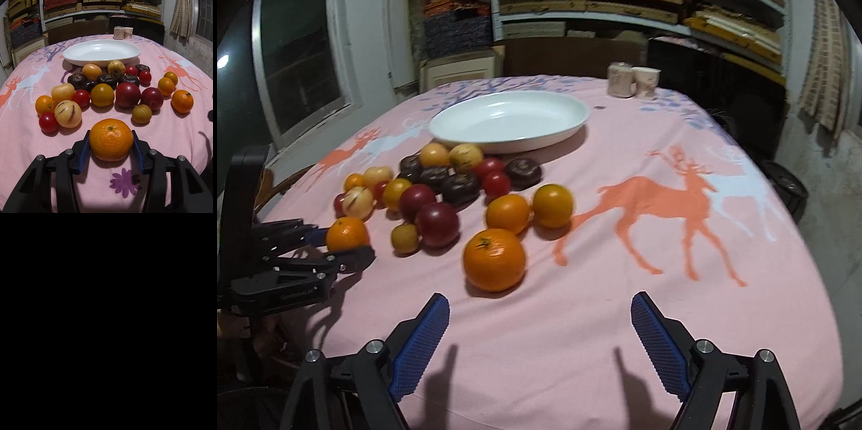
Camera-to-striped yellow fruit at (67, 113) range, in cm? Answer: Depth: 12.0 centimetres.
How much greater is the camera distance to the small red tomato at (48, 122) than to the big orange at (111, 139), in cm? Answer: 3.4 centimetres behind.
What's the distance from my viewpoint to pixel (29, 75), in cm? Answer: It's about 25.4 centimetres away.
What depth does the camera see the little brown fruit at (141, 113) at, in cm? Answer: It's about 13.2 centimetres away.
